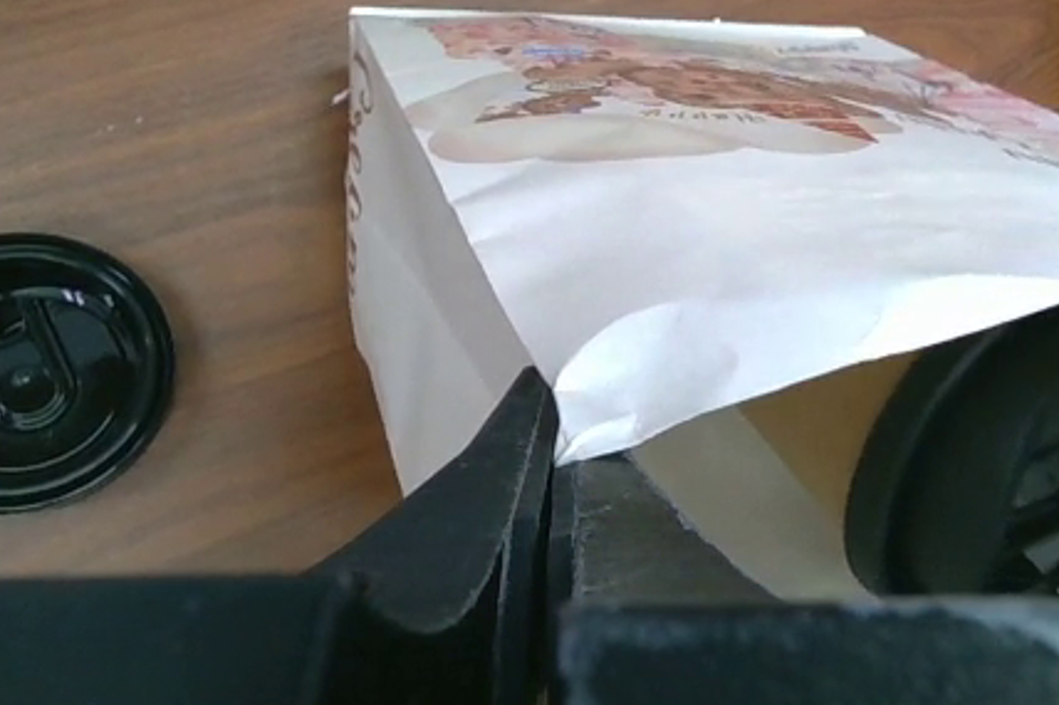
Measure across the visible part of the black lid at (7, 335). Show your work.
Real size ≈ 8.7 cm
Edges: (7, 236), (7, 510)
Apparent size = 510 − 236 = 274 px
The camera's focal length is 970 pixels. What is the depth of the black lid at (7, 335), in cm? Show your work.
Distance from the camera = focal length × real size ÷ apparent size = 970 × 8.7 ÷ 274 = 30.8 cm
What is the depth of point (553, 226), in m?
0.15
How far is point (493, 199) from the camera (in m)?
0.16
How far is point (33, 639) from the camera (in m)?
0.03
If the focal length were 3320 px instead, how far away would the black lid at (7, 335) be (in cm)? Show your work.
Distance from the camera = focal length × real size ÷ apparent size = 3320 × 8.7 ÷ 274 = 105.4 cm
